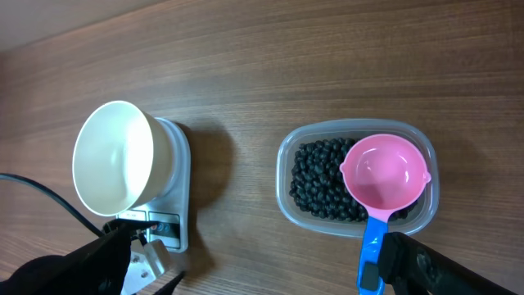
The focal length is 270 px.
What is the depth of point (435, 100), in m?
0.320
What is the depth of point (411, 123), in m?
0.327
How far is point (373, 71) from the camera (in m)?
0.354
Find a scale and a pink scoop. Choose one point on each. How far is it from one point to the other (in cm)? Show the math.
Scale: pixel (164, 210), depth ≈ 42.8 cm
Pink scoop: pixel (382, 167), depth ≈ 27.6 cm
Difference across the image ≈ 29.3 cm
Depth difference = 42.8 − 27.6 = 15.2 cm
Distance = √(difference across the image² + depth difference²) = √(29.3² + 15.2²) = 33.0 cm
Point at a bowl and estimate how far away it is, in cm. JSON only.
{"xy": [355, 128], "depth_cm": 28.7}
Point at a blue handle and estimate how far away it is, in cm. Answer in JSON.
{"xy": [377, 226], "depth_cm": 25.1}
